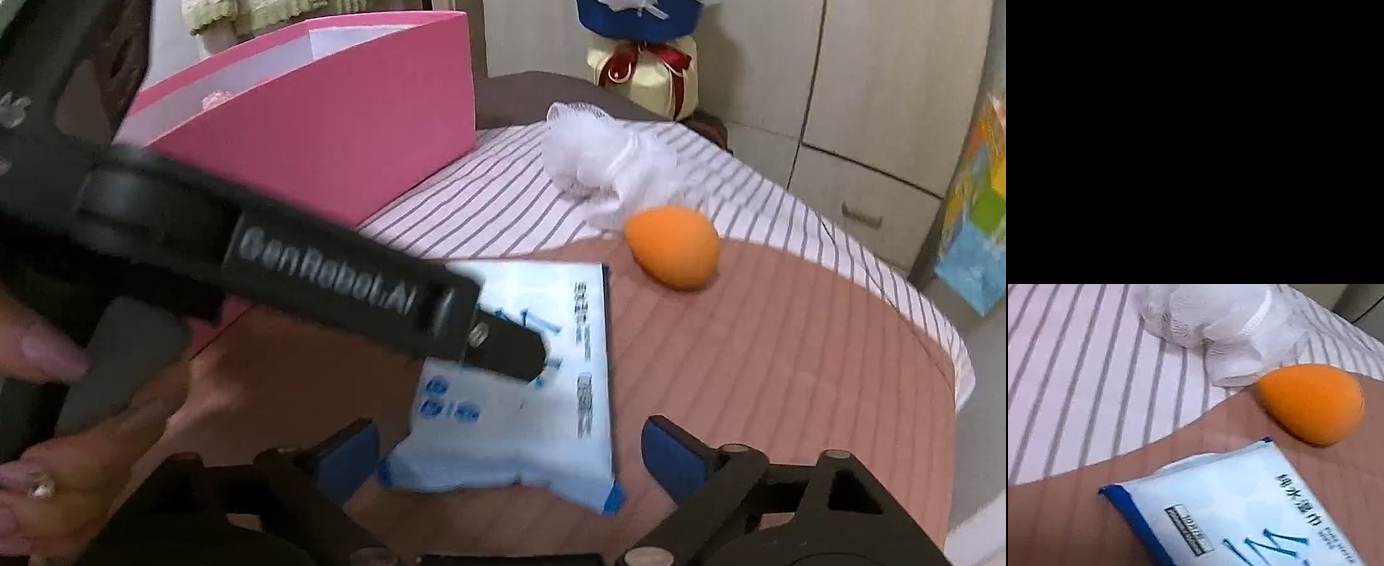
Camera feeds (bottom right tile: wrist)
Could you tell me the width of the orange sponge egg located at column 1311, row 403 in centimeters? 5.2 centimeters
